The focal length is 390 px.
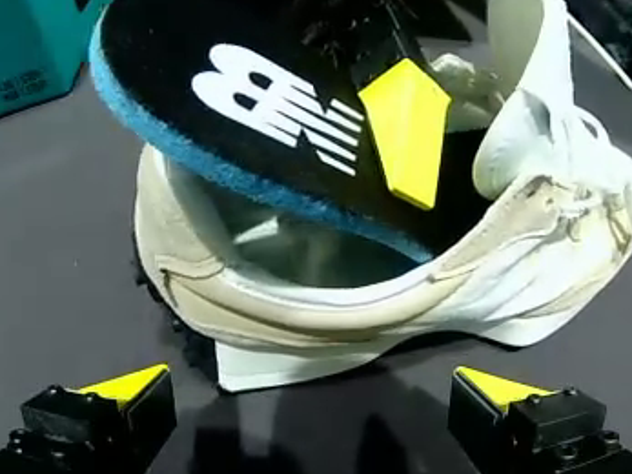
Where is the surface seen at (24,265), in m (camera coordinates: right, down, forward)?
(-0.192, 0.019, 0.200)

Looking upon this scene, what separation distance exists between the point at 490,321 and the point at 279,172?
12.4 centimetres

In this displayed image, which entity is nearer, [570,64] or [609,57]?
[570,64]

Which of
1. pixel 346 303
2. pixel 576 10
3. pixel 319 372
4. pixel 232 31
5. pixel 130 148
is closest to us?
pixel 232 31

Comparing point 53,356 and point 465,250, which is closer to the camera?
point 465,250

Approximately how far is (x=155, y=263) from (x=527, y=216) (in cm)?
11.5

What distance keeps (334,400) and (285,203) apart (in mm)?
131

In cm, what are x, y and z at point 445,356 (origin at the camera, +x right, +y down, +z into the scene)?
(6.6, 6.2, 18.5)

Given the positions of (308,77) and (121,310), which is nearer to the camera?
(308,77)

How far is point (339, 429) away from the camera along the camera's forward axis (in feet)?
0.548

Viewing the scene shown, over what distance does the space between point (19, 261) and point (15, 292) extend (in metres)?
0.022

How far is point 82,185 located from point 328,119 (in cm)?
21.4

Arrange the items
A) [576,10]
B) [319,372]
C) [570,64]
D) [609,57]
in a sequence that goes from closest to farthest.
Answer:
[319,372] < [570,64] < [609,57] < [576,10]

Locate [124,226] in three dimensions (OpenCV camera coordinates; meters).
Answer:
(-0.117, -0.006, 0.216)

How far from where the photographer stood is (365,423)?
0.553 feet

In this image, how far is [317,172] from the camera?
0.271 feet

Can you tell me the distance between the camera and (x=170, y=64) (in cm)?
6.5

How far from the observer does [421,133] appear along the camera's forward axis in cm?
10.6

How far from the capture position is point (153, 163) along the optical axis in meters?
0.097

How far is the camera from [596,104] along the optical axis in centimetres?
30.1

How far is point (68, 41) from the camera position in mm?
265

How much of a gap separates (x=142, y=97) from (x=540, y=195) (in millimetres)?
107

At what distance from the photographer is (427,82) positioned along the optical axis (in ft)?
0.352
